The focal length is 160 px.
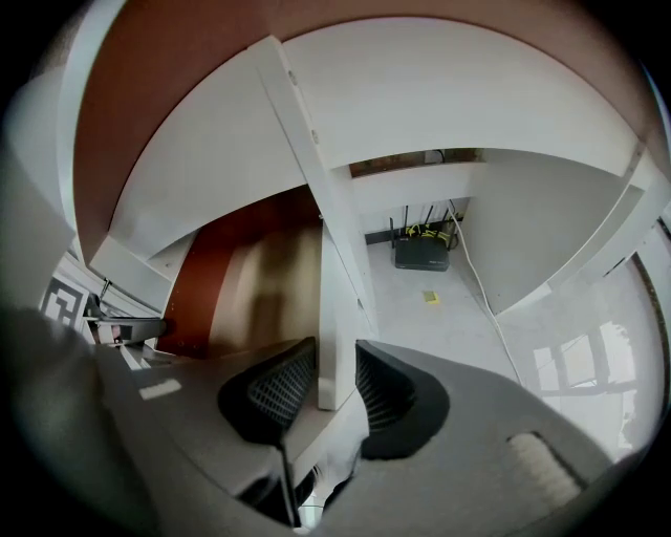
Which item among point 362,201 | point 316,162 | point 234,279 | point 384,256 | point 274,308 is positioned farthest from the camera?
point 384,256

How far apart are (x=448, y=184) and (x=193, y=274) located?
76.0 centimetres

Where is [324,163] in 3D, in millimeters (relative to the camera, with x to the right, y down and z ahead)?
(-6, -56, 80)

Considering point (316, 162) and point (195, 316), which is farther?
point (195, 316)

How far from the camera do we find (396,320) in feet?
1.982

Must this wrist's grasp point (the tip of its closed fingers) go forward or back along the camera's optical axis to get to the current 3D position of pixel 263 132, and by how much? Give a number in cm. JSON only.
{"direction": "back", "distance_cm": 4.4}

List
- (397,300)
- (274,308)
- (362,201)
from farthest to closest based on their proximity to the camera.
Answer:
(397,300), (362,201), (274,308)

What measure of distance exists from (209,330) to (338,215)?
0.315m

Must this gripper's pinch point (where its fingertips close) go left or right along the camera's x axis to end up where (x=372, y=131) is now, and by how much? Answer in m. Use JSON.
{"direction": "right", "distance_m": 0.025}

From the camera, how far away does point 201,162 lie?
0.228ft

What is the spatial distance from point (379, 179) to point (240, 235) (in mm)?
440

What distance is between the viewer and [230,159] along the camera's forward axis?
72mm

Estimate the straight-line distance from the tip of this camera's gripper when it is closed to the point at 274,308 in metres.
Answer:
0.142

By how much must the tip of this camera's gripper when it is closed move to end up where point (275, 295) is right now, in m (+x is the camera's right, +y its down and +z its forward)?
(-0.087, -0.005, 0.128)

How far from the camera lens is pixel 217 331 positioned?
0.239m

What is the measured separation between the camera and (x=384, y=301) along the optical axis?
664 mm

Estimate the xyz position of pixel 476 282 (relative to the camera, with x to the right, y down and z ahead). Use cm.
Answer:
(62.1, 8.2, 56.6)

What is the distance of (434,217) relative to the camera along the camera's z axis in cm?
67.7

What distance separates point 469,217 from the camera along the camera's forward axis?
572mm

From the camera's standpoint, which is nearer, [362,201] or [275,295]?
[275,295]

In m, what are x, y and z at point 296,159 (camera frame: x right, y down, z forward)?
(-0.022, -0.057, 0.076)

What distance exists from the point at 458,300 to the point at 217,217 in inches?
30.74

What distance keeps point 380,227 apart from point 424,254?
24.5 cm

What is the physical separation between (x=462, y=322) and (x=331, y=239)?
677 millimetres

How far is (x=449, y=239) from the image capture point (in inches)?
26.57

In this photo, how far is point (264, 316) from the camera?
221 mm
